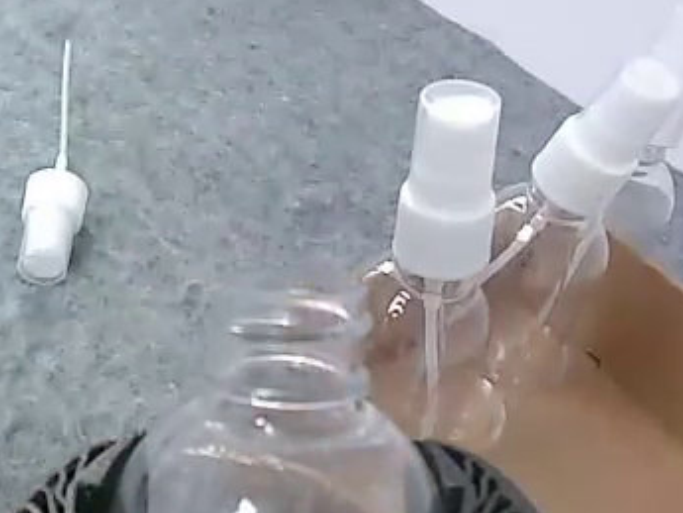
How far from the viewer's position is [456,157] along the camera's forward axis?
19.2cm

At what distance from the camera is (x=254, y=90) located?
0.44 meters

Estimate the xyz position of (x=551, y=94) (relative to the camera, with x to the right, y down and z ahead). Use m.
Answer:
(0.117, -0.090, 0.506)

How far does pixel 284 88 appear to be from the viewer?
0.45 meters

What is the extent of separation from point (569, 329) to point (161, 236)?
6.52 inches

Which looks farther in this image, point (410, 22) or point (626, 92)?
point (410, 22)

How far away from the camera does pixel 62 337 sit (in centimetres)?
30.7

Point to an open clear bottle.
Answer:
[284, 377]

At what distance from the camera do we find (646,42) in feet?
1.53

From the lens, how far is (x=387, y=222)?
0.40 metres

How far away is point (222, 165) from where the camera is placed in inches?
15.51

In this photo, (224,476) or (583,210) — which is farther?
(583,210)

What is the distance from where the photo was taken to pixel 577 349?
0.36m

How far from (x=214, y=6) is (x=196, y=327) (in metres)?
0.23

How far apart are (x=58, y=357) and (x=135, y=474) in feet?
0.67

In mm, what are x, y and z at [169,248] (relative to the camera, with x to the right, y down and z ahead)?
(-68, -3, 350)

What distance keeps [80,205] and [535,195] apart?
0.565ft

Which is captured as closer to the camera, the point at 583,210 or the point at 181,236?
the point at 583,210
